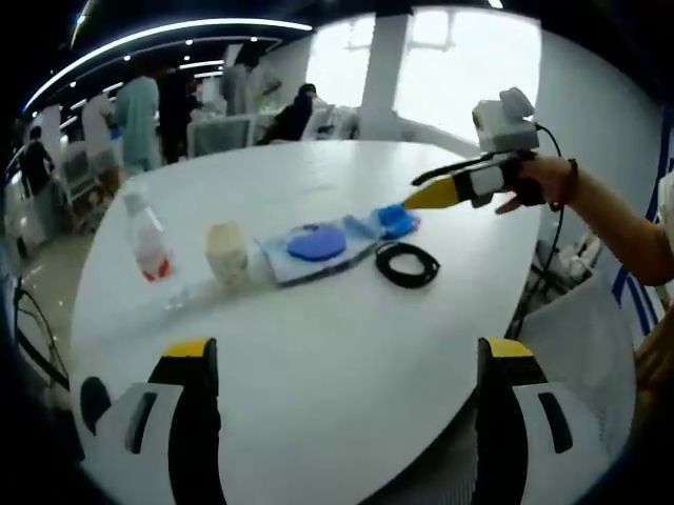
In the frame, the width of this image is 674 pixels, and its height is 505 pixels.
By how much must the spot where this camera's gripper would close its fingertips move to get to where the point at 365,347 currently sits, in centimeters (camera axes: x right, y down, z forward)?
(2.7, 7.1, 12.8)

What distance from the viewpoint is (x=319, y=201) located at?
0.548 m

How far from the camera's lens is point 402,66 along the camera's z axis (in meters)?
2.145

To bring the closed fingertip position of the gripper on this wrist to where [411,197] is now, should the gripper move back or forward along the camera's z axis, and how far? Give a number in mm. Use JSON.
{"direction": "forward", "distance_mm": 53}

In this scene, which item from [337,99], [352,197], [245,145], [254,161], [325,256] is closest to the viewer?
[325,256]

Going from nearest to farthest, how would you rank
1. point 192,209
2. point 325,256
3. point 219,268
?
1. point 219,268
2. point 325,256
3. point 192,209

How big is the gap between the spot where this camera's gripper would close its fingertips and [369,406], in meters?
0.138

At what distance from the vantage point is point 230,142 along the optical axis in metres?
1.117

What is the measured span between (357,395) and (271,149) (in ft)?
3.407

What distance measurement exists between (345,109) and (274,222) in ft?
8.713

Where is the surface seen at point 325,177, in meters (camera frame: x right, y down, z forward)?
(-0.064, -0.230, 0.700)

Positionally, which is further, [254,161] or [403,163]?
[403,163]

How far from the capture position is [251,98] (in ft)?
5.006

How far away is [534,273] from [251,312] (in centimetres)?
218.5

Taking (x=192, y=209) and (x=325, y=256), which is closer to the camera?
(x=325, y=256)

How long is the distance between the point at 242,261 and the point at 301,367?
0.510 ft

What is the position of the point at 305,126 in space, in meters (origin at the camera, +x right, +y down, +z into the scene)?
(-0.391, -1.190, 1.945)

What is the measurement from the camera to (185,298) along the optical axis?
260 mm

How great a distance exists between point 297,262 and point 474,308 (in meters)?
0.304

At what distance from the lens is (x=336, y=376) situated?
0.717 ft

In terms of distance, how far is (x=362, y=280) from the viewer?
0.347 meters

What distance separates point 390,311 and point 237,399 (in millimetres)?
228

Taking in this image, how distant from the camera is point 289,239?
0.391 m

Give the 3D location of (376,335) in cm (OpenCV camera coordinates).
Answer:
(3.9, 11.2, 26.9)

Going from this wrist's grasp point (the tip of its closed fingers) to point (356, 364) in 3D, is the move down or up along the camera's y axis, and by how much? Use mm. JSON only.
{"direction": "down", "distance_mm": 84}

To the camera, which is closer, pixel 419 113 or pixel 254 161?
pixel 254 161

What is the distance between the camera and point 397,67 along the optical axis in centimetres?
217.8
